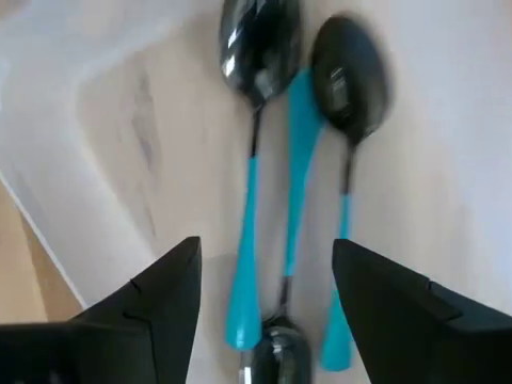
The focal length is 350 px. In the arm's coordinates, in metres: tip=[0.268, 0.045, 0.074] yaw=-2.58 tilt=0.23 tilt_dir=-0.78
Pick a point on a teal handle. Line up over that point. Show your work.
Teal handle: pixel (335, 357)
Going straight down, the gripper lands at: (270, 203)
Offset right in the image ≈ 0.040 m
Offset up in the image ≈ -0.091 m
Image right, in the arm's axes = (cos(yaw), sin(yaw)) = (cos(-2.58), sin(-2.58)) = (-0.846, -0.533)
Image up, in the arm's axes = (-sin(yaw), cos(yaw)) = (0.533, -0.846)
Move = offset right · image right + offset up · image up = 0.040 · (-0.846, -0.533) + (-0.091) · (0.533, -0.846) = (-0.082, 0.056) m
New position = tip + move = (0.268, 0.045) + (-0.082, 0.056) = (0.186, 0.101) m
Distance to move = √((-0.082)² + 0.056²) = 0.099 m
Lined up before moving (within 0.02 m)? 0.099 ≥ 0.02, so no
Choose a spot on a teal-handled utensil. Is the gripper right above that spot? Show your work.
Teal-handled utensil: pixel (349, 73)
Going straight down, the gripper lands at: (270, 203)
Offset right in the image ≈ 0.038 m
Offset up in the image ≈ 0.068 m
Image right, in the arm's axes = (cos(yaw), sin(yaw)) = (cos(-2.58), sin(-2.58)) = (-0.846, -0.533)
Image up, in the arm's axes = (-sin(yaw), cos(yaw)) = (0.533, -0.846)
Move = offset right · image right + offset up · image up = 0.038 · (-0.846, -0.533) + 0.068 · (0.533, -0.846) = (0.004, -0.078) m
New position = tip + move = (0.268, 0.045) + (0.004, -0.078) = (0.272, -0.033) m
Distance to move = √(0.004² + (-0.078)²) = 0.078 m
Lined up (within 0.02 m)? 0.078 ≥ 0.02, so no
